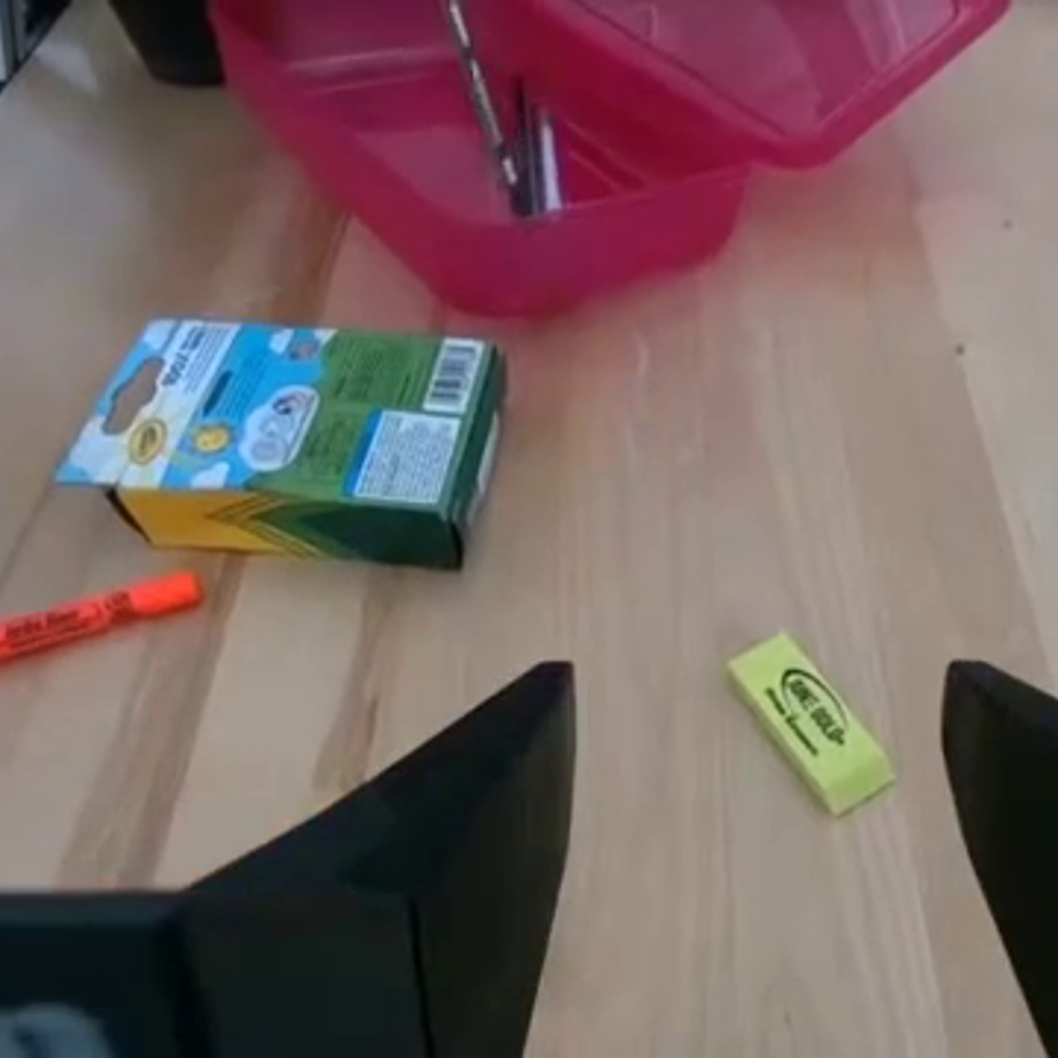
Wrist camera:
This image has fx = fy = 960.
the small yellow eraser grip opening ... 2.1 centimeters
the small yellow eraser max extent ... 4.9 centimeters
lens-to-small yellow eraser distance ... 25.0 centimeters
